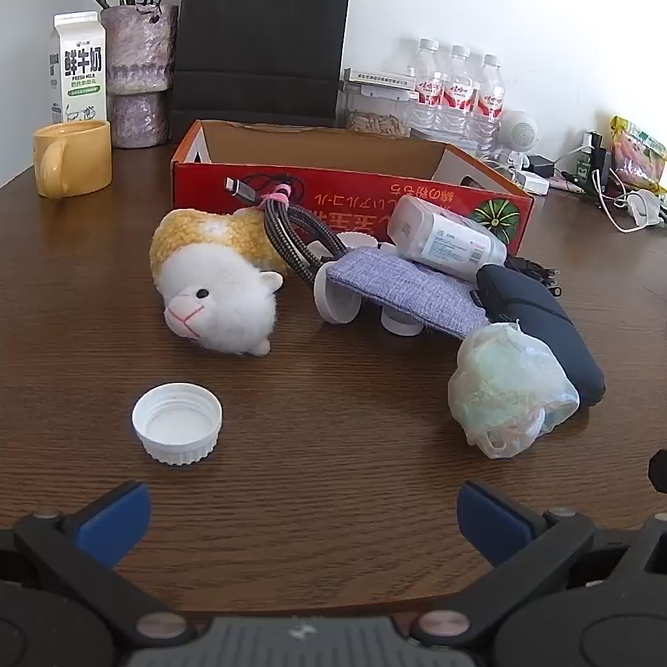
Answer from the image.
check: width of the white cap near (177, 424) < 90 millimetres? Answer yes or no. Yes
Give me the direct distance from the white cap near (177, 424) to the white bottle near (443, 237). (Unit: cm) 24.4
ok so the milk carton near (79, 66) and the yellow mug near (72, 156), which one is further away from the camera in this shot milk carton
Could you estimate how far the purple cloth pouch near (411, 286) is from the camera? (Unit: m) 0.285
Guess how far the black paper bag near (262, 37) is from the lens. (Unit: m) 0.597
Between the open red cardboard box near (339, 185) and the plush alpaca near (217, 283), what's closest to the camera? plush alpaca
